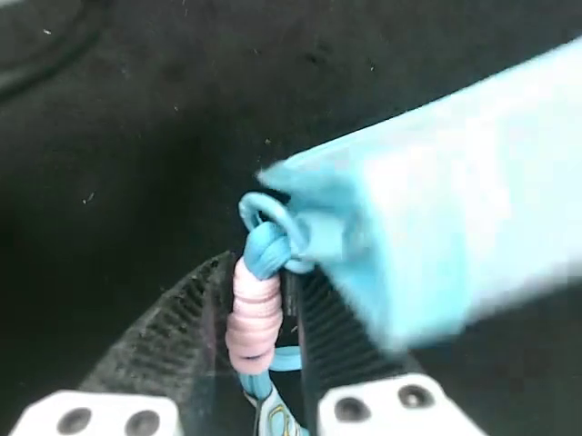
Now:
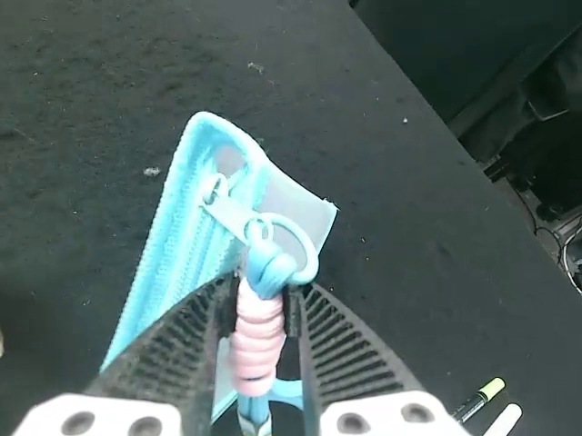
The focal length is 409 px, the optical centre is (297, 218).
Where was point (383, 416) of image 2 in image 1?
on the gripper
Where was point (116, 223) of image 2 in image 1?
[132, 65]
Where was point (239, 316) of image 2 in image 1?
moved
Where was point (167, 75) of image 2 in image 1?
out of view
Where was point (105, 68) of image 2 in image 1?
out of view
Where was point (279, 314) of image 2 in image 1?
moved
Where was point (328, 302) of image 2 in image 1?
on the gripper
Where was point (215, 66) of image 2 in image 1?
out of view
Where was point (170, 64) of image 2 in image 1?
out of view
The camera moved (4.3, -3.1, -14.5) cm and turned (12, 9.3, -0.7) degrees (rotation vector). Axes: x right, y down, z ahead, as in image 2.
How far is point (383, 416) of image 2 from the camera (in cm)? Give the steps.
In image 1: it moves with the camera, so can't triangulate
Depth by eye: about 7.6 cm
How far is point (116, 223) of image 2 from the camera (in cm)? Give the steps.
In image 1: (132, 65)
Lens distortion: small
Corrected for the turn = (132, 65) rotated by (-12, -9.3, 0.7) degrees = (62, 146)
Parallax in y = 146 - 223 = -77 px
Pixels from centre = 146 - 218 = -72 px
Depth = (focal length * move down - pixels from centre * move ahead) / parallax = (409 * (-3.1) - (-72) * (-14.5)) / (-77) = (-1267.9 - 1044) / (-77) = -2311.9 / (-77) = 30.0 cm
